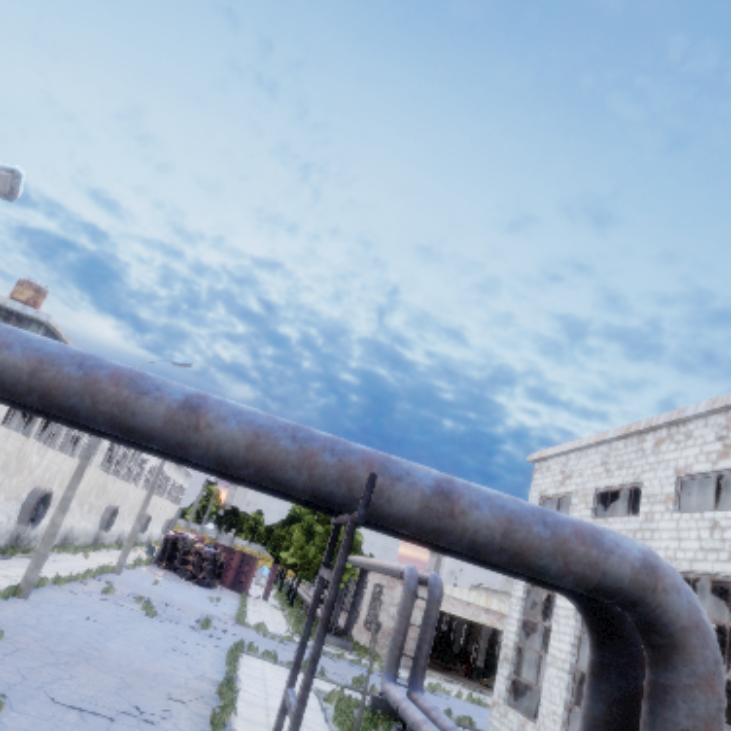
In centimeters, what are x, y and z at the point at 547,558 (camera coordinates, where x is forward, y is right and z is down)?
(537, 147, 155)

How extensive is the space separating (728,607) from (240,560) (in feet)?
127

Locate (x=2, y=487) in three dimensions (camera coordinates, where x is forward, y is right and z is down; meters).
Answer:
(28.70, -16.74, 5.47)

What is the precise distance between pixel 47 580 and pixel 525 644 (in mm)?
19745

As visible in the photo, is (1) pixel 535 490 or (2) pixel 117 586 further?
(2) pixel 117 586

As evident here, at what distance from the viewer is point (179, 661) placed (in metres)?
22.1

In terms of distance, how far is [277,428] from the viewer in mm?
5254

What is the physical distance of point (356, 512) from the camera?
5144mm

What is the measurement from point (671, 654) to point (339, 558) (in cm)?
278

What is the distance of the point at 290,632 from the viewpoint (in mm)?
40198

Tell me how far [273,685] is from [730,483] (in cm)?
1782

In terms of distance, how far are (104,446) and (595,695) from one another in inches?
1635

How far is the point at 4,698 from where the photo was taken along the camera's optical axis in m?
12.5

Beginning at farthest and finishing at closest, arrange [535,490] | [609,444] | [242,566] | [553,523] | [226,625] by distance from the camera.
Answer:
[242,566] → [226,625] → [535,490] → [609,444] → [553,523]

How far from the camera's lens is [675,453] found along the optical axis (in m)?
18.7

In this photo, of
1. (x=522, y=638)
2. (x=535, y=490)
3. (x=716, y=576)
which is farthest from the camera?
(x=535, y=490)

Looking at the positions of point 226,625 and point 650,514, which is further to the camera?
point 226,625

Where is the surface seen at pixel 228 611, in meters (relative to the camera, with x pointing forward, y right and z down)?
(40.21, -8.63, 15.02)

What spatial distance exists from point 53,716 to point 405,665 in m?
33.2

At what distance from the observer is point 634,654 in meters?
6.24

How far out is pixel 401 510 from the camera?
17.3 feet

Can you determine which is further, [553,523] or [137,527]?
[137,527]

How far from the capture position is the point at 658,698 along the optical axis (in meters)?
5.41
